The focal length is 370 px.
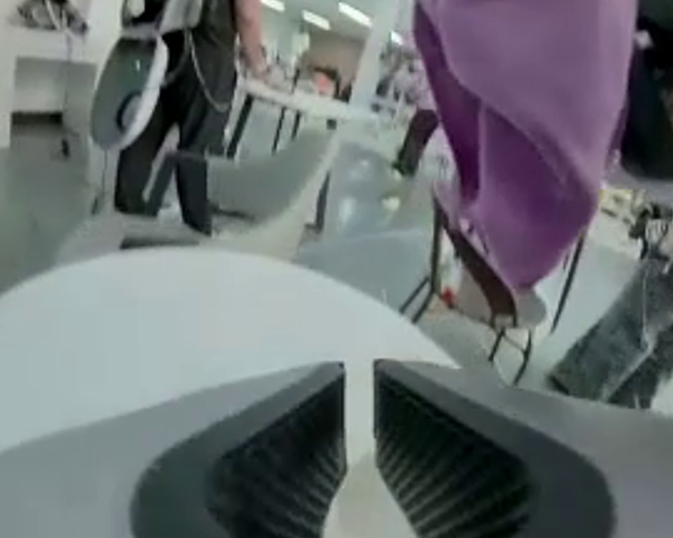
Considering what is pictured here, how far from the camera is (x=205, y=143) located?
1.346 m

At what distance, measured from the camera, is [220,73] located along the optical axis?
1236mm

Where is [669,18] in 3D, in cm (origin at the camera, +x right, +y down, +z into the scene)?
(15.5, -10.6, 11.1)

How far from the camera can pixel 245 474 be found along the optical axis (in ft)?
0.246

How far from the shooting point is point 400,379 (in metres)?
0.101

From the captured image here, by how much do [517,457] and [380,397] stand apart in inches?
2.08

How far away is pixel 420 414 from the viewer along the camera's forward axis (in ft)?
0.301

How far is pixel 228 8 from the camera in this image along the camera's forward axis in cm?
113.9

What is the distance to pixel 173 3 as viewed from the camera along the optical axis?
1019 mm

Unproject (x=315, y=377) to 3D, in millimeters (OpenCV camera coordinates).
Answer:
(-6, 30, 106)

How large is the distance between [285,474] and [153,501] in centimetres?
3.9

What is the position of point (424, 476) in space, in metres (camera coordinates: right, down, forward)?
(0.023, 0.056, 0.096)

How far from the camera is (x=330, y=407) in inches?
4.18

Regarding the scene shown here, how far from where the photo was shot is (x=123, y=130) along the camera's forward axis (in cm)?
111.8
